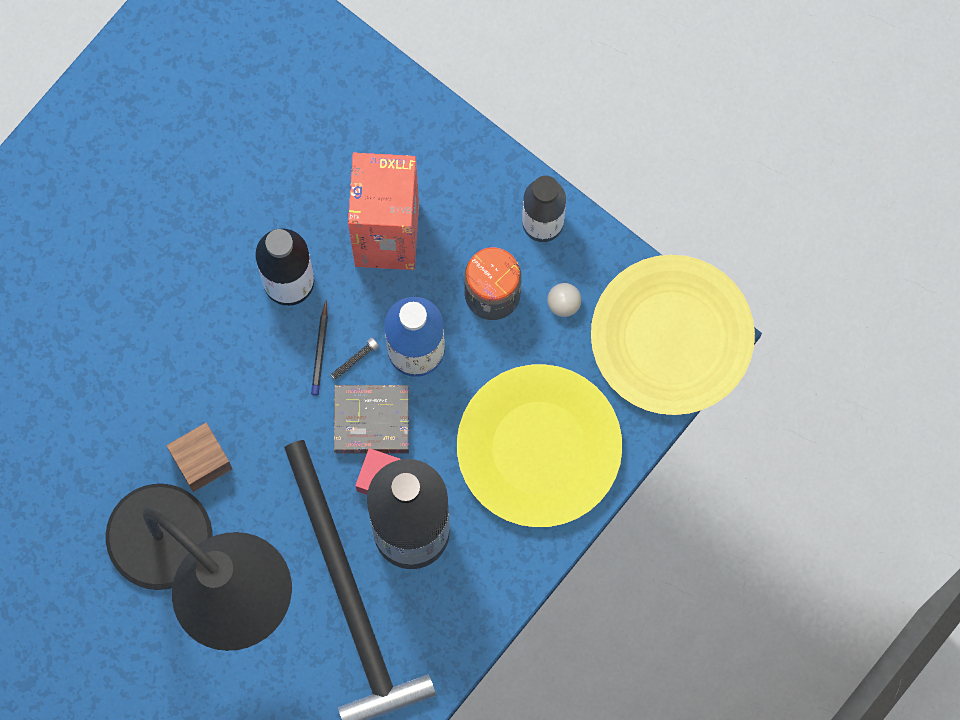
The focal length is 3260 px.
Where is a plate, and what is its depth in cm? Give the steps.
Position in the image: (672, 334)
Edge pixels: (615, 277), (729, 391)
Size in the image = √((729 − 615)² + (391 − 277)²) = 161 px
Real size ≈ 18.8 cm
Depth = focal length × real size / size in the image = 3260 × 18.8 / 161 = 380.7 cm
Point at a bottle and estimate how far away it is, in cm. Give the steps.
Position in the image: (543, 209)
Edge pixels: (523, 207), (564, 209)
Size in the image = √((564 − 523)² + (209 − 207)²) = 41 px
Real size ≈ 4.7 cm
Depth = focal length × real size / size in the image = 3260 × 4.7 / 41 = 373.7 cm
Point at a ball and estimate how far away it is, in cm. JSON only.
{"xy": [564, 300], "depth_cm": 378.0}
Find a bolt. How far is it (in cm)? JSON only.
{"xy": [355, 358], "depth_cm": 379.4}
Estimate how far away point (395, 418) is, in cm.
376.6
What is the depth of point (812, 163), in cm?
470.0
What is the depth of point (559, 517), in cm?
374.9
